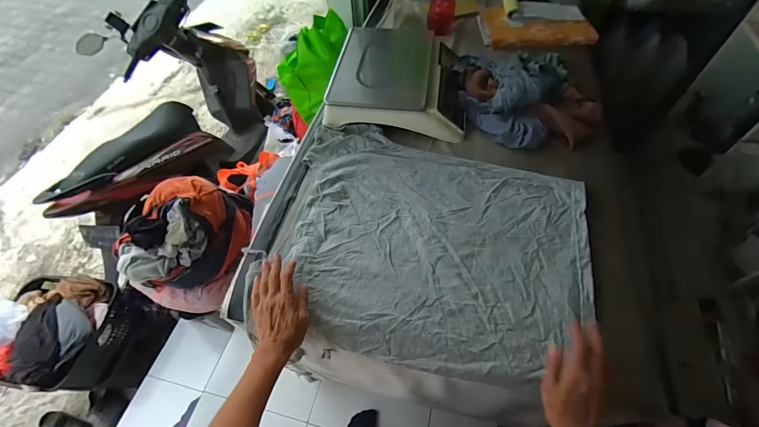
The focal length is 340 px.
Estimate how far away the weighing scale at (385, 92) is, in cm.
85.2
